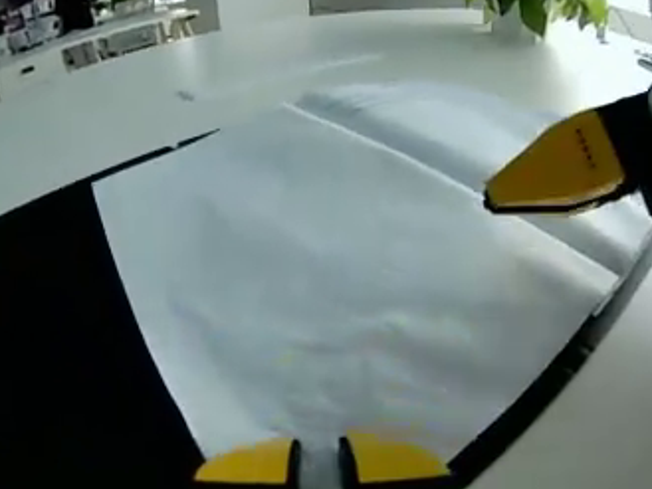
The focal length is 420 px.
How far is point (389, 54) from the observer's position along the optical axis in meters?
0.576

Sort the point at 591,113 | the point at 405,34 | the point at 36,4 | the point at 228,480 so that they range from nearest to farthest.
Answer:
1. the point at 228,480
2. the point at 591,113
3. the point at 405,34
4. the point at 36,4

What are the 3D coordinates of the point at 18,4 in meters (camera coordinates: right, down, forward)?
(-3.378, -2.665, 3.093)

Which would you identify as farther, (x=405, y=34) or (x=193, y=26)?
(x=193, y=26)

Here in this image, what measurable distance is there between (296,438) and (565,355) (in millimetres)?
108

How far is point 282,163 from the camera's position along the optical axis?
272 millimetres

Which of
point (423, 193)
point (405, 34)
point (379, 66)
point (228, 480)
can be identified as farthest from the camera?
point (405, 34)

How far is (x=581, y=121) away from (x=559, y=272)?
0.080 meters

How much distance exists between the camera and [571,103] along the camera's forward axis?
0.396 metres

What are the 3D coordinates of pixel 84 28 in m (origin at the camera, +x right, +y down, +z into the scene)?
(-2.475, -2.230, 3.347)

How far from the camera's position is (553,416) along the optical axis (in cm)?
12.3

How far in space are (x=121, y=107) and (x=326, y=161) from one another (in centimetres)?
33.4

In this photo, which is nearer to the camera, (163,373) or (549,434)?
(549,434)

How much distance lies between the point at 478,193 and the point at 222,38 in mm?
799

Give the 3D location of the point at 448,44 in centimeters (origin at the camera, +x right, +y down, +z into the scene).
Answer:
(22.0, -35.8, 66.3)

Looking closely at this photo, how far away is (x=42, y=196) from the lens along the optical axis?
27.7cm

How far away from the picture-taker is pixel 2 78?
60.69 inches

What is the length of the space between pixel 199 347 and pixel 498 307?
0.397 ft

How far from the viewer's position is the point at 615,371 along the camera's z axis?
133 mm

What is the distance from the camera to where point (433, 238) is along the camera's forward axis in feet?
0.644

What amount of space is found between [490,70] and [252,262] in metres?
0.472

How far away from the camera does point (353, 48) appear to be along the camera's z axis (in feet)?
2.029

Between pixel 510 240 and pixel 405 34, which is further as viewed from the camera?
pixel 405 34
